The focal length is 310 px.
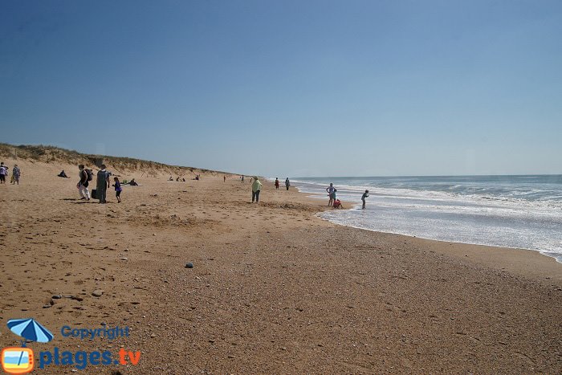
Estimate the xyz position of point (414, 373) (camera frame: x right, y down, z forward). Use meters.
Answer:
(1.41, 1.96, 3.31)

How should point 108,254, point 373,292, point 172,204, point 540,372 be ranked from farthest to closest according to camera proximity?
point 172,204 > point 108,254 > point 373,292 > point 540,372

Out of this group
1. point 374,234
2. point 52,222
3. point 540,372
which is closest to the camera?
point 540,372

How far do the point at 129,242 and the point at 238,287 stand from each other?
3.93 m

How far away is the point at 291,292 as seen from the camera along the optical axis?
525 centimetres

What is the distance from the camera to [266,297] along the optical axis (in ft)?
16.4

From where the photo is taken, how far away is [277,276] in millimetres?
6027

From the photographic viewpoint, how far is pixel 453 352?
3.71 meters

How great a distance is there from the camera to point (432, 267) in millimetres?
7008

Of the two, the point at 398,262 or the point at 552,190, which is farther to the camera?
the point at 552,190

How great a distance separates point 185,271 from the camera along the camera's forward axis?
19.7 feet

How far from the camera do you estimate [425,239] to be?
10.4 meters

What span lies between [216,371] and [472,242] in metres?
9.74

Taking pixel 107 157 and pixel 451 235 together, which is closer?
pixel 451 235

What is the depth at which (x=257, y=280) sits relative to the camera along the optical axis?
5758 mm

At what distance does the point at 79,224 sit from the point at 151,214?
2.96m

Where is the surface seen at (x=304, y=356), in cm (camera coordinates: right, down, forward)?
(26, 188, 350)

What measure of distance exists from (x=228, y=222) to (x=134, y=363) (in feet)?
28.5

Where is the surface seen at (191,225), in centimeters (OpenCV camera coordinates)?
(-304, 128, 1069)

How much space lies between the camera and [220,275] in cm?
592

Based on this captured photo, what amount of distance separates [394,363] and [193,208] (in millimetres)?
12856

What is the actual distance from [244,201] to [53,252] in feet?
47.3

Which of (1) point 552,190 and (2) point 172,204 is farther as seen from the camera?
(1) point 552,190
